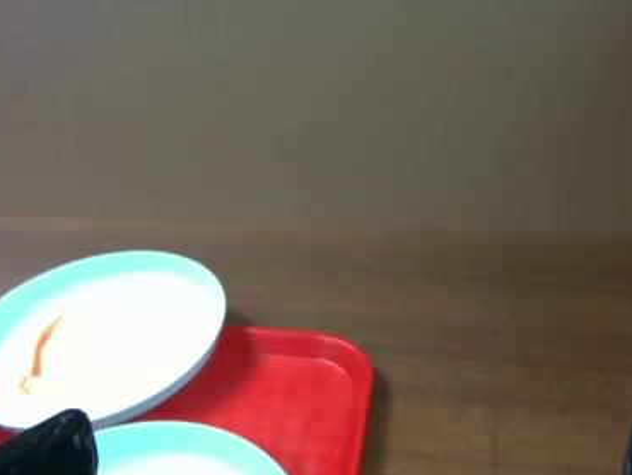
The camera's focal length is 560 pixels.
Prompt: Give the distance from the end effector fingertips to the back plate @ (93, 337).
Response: 380 millimetres.

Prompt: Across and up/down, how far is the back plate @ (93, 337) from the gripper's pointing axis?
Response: 203 millimetres left, 171 millimetres down.

